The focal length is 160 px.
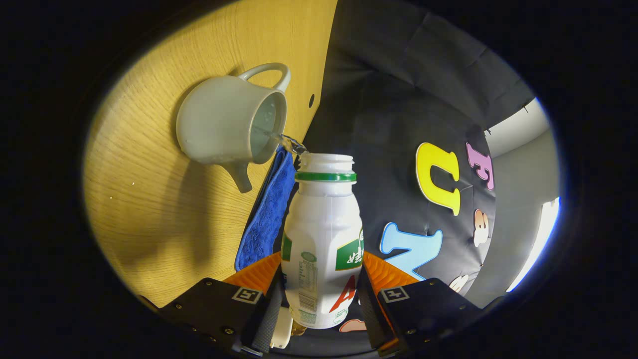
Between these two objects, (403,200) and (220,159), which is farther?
(403,200)

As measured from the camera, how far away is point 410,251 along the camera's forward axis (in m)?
0.44

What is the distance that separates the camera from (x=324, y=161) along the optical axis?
3.39 inches

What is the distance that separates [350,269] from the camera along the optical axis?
0.277ft

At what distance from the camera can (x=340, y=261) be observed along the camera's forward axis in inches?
3.17

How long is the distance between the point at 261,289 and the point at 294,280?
0.03 metres

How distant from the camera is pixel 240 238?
0.23 meters

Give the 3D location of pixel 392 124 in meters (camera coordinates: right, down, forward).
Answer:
(0.301, -0.278, 0.578)

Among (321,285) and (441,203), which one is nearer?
(321,285)

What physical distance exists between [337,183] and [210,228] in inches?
6.14

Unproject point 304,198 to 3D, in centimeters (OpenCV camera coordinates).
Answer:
(-0.9, 1.0, 9.0)

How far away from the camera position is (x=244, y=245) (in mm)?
230

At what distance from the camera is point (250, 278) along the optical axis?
7.9 cm

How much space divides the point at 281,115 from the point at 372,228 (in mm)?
461

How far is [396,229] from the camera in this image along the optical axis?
0.46m

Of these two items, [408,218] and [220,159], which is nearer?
[220,159]

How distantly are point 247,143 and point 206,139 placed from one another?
0.094 feet

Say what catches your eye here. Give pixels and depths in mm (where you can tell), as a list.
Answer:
- water bottle (323,239)
- wood-grain table (149,214)
- open teapot (230,124): 67 mm
- nubby blue cloth (266,214)
